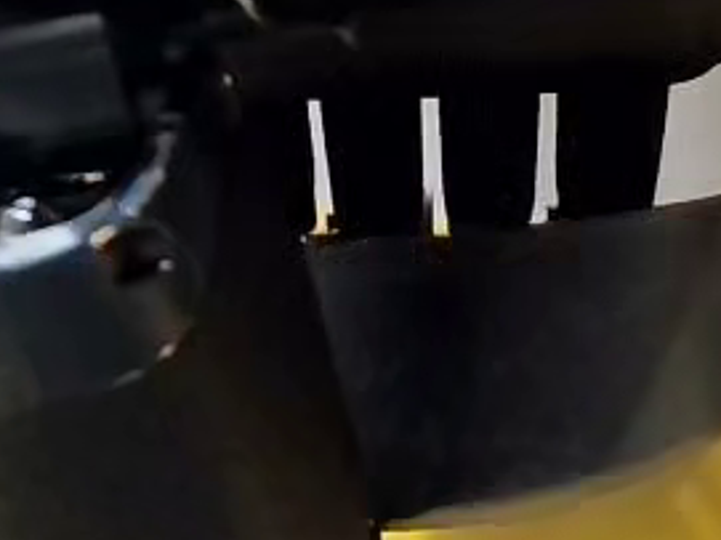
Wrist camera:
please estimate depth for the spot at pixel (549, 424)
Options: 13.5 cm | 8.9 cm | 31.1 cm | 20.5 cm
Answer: 8.9 cm
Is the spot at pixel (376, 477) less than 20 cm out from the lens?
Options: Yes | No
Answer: Yes
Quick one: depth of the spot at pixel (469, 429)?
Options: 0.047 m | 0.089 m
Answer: 0.089 m
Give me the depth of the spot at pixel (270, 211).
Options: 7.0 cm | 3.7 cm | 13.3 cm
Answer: 7.0 cm
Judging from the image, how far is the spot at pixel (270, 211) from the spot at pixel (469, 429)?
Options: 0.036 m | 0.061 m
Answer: 0.036 m
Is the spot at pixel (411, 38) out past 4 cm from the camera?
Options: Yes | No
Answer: Yes
